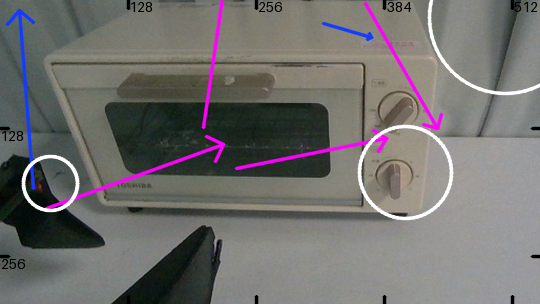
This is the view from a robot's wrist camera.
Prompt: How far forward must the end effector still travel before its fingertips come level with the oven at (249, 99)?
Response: roughly 9.8 inches

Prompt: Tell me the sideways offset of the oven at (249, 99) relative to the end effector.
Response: 3.1 inches left

